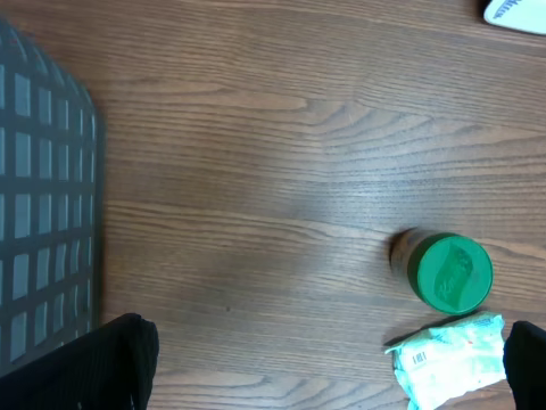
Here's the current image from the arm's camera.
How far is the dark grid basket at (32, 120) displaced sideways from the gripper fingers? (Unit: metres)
Left by 0.184 metres
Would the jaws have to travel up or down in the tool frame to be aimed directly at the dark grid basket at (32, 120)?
Up
